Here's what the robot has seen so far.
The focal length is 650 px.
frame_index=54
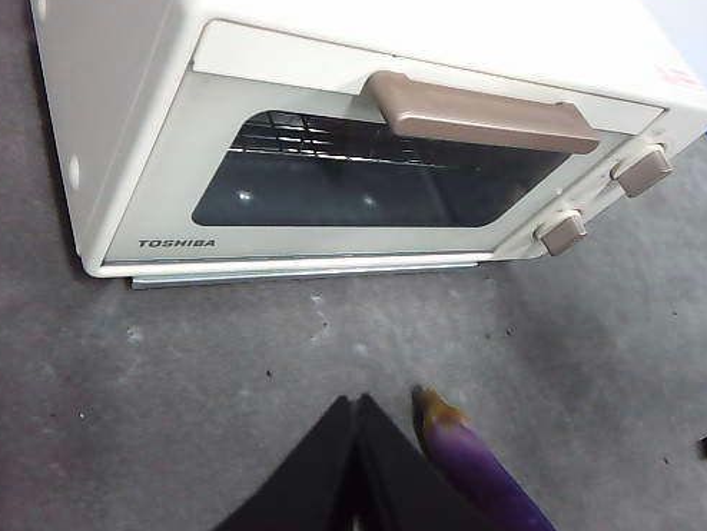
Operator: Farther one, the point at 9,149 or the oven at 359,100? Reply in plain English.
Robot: Given the point at 9,149 and the oven at 359,100, the farther one from the lens is the point at 9,149.
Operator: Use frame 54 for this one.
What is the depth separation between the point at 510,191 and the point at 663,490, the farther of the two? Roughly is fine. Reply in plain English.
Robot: The additional distance from the camera to the point at 663,490, beyond the point at 510,191, is 0.08 metres.
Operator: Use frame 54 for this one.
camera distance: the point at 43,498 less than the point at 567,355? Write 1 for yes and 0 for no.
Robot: 1
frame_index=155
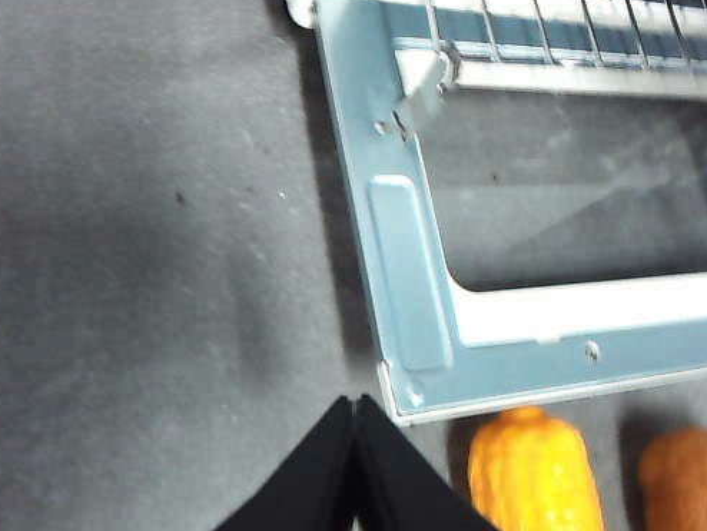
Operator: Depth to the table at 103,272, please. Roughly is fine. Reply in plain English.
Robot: The table at 103,272 appears at a camera distance of 0.23 metres.
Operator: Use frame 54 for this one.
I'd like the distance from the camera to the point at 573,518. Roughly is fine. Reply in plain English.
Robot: The point at 573,518 is at a depth of 0.45 metres.
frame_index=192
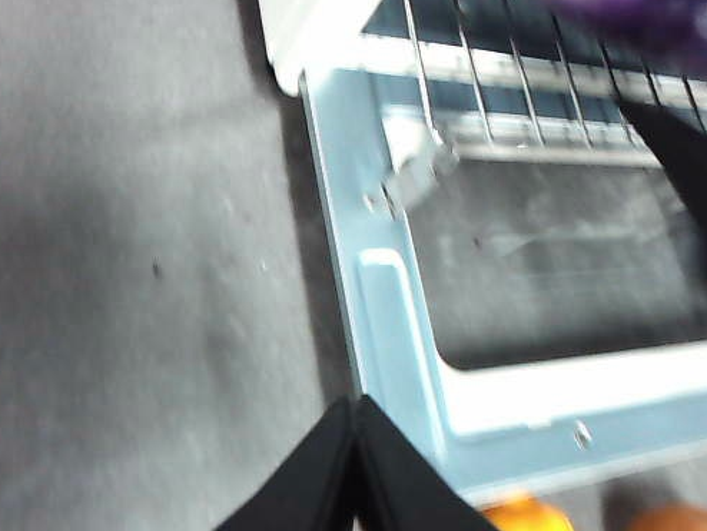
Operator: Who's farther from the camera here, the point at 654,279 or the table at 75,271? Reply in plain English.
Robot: In terms of distance to the camera, between the point at 654,279 and the table at 75,271 the larger belongs to the point at 654,279.
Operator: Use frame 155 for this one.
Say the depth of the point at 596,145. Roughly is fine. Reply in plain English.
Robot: Relative to the camera, the point at 596,145 sits at a depth of 0.34 metres.
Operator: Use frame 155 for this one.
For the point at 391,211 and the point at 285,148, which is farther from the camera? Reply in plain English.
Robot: Depth comparison of the point at 391,211 and the point at 285,148: the farther is the point at 285,148.
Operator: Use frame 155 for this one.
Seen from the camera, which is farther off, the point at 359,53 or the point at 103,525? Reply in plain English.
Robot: Ranking the point at 359,53 and the point at 103,525 by depth, the farther comes out as the point at 359,53.
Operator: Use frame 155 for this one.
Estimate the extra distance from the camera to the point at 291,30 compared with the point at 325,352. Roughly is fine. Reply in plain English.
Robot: From the camera, the point at 291,30 is more distant than the point at 325,352 by 0.04 metres.
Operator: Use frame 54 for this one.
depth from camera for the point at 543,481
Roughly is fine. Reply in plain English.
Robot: The distance between the camera and the point at 543,481 comes out to 0.45 metres.
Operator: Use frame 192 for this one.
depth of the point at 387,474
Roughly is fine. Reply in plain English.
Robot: The point at 387,474 lies at roughly 0.09 metres from the camera.
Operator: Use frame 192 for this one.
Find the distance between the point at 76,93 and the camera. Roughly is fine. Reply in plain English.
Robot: The depth of the point at 76,93 is 0.25 metres.
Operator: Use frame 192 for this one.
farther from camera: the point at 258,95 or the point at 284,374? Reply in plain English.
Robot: Checking the point at 258,95 against the point at 284,374, the farther from the camera turns out to be the point at 258,95.
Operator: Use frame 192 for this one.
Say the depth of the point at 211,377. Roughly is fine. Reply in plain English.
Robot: The distance between the camera and the point at 211,377 comes out to 0.24 metres.
